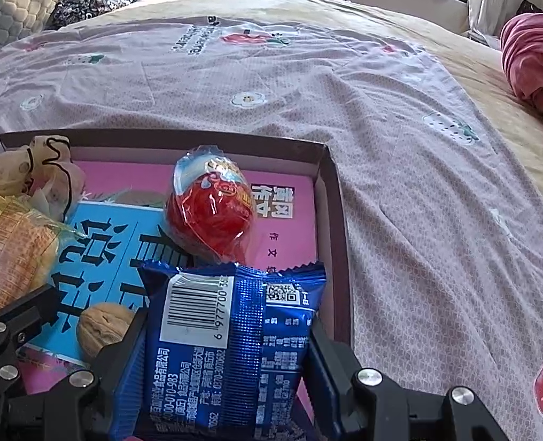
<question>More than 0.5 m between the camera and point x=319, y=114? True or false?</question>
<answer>False.</answer>
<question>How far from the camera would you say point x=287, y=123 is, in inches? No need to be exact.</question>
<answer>12</answer>
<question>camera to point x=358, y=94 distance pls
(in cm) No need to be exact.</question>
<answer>33</answer>
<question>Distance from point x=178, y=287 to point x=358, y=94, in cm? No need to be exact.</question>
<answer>31</answer>
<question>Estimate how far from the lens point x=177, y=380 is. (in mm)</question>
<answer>88</answer>
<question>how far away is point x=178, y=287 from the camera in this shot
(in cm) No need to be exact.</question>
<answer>10</answer>
